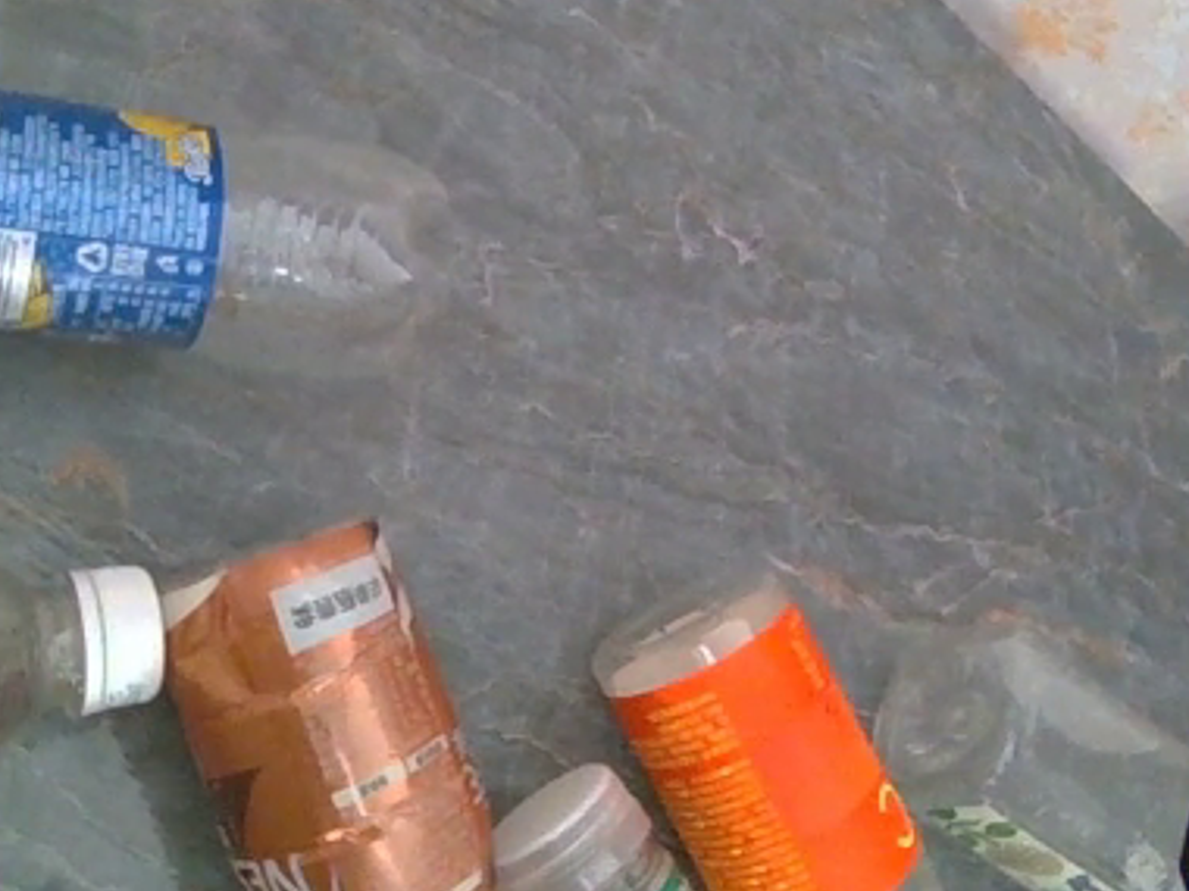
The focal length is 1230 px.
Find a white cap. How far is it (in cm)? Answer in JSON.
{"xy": [117, 595], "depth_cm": 25.8}
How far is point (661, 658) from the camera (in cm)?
32.6
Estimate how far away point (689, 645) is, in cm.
32.3
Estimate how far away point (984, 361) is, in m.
0.505
